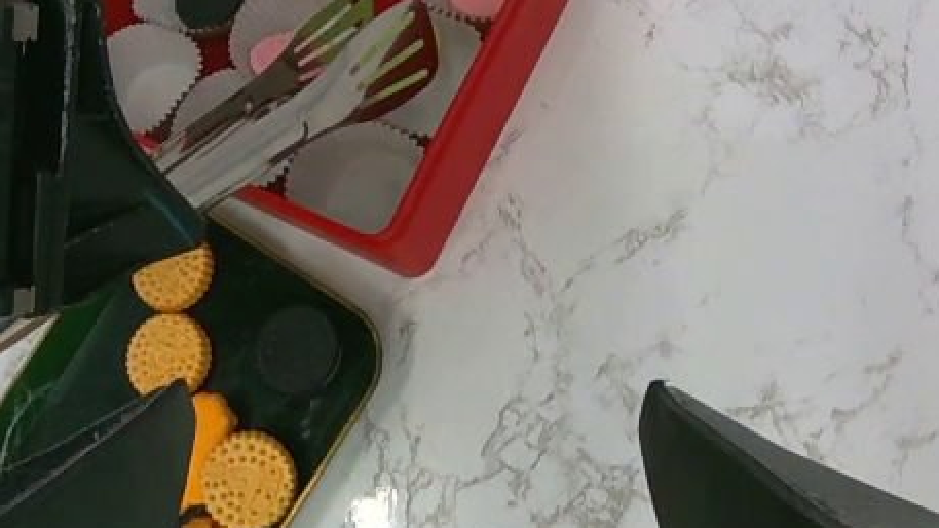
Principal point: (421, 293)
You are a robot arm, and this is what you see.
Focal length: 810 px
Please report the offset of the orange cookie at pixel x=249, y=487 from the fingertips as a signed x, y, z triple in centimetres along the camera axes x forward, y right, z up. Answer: (24.1, -8.2, -7.4)
